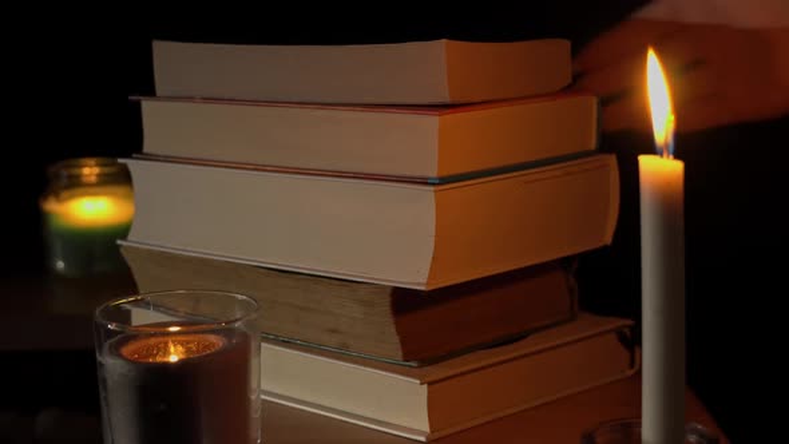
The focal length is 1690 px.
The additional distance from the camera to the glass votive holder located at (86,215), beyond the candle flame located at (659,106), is 41.9cm.
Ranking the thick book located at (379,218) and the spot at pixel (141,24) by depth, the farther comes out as the spot at pixel (141,24).
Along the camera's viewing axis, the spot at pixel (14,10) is 127.2cm out.
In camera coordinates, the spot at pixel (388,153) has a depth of 84.1cm.
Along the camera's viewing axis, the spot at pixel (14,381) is 129.1cm out.
